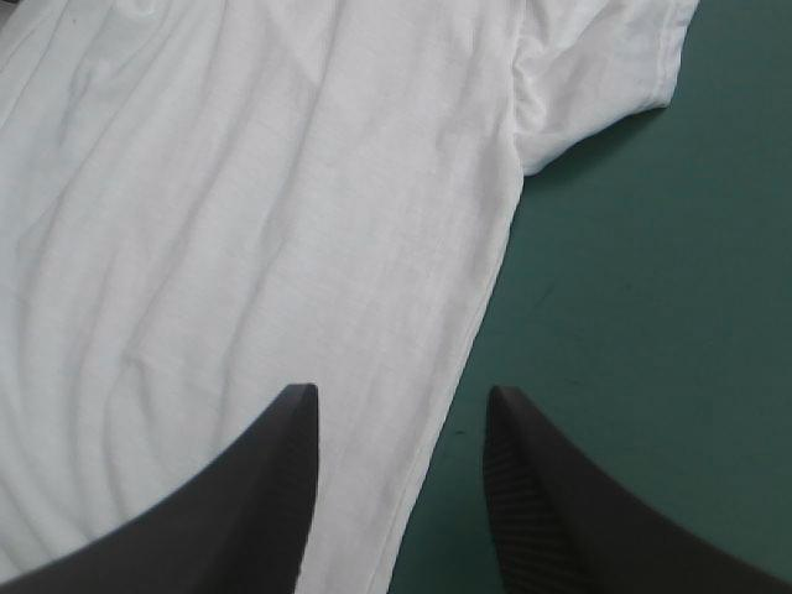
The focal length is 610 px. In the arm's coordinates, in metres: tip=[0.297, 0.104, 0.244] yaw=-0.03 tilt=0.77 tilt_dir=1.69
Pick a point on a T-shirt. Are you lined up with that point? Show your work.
T-shirt: at (260, 194)
Going straight down, the gripper lands at: (443, 482)
Error right in the picture ≈ -0.098 m
Error up in the picture ≈ 0.148 m
Picture right, in the arm's axes = (cos(yaw), sin(yaw)) = (cos(-0.03), sin(-0.03)) = (1.000, -0.030)
Picture up, in the arm's axes = (-sin(yaw), cos(yaw)) = (0.030, 1.000)
Move = error right · picture right + error up · picture up = -0.098 · (1.000, -0.030) + 0.148 · (0.030, 1.000) = (-0.094, 0.151) m
Goal = tip + move = (0.297, 0.104) + (-0.094, 0.151) = (0.203, 0.255) m
Length of the move = √((-0.094)² + 0.151²) = 0.178 m
Lined up (within 0.02 m)? 0.178 ≥ 0.02, so no
